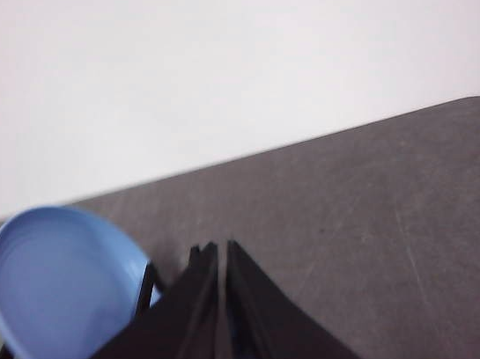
Answer: to be horizontally centred in the photo, the blue plate at (65, 271) moves right.
best vertical move in the frame to get away from the blue plate at (65, 271): up
